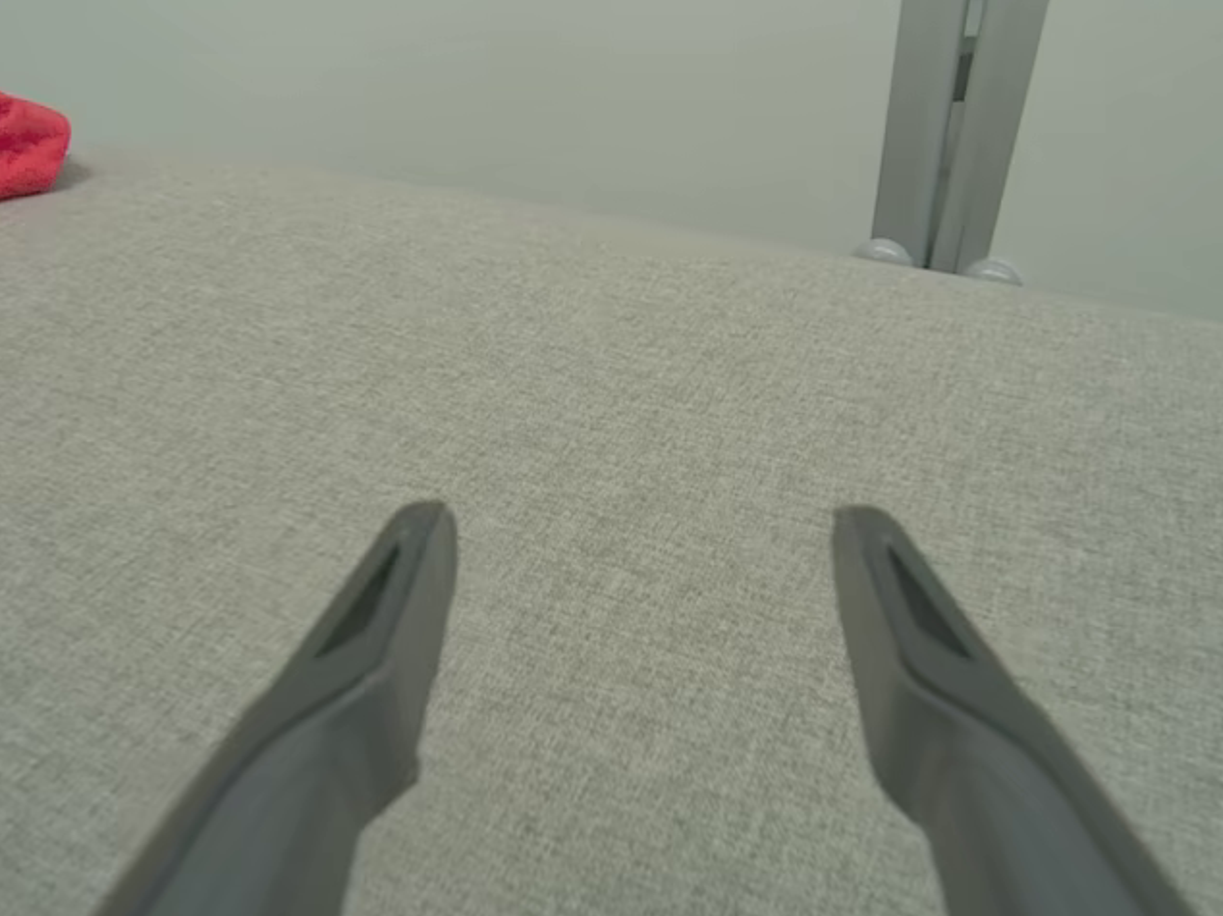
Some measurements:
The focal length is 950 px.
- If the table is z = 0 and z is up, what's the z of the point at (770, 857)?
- approx. 0.00 metres
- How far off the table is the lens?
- approx. 0.14 metres
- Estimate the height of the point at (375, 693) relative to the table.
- approx. 0.08 metres
